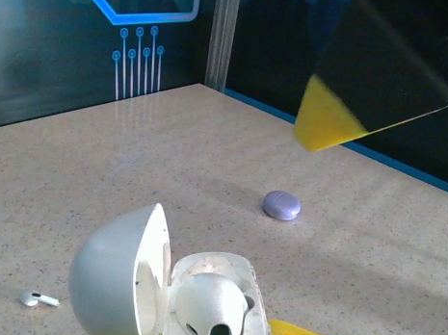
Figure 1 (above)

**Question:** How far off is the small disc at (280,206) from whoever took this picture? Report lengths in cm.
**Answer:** 48.7cm

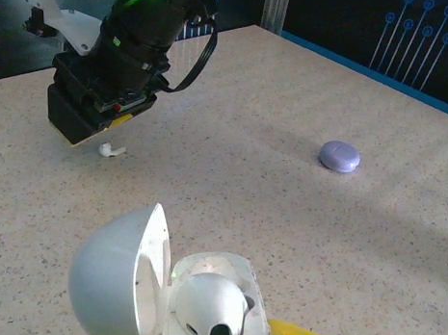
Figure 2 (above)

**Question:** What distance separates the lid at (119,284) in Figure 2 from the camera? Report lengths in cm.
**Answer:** 6.6cm

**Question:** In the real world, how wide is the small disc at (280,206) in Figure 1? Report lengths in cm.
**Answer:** 5.0cm

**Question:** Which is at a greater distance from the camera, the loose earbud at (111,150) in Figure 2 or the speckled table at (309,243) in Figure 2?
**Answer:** the loose earbud

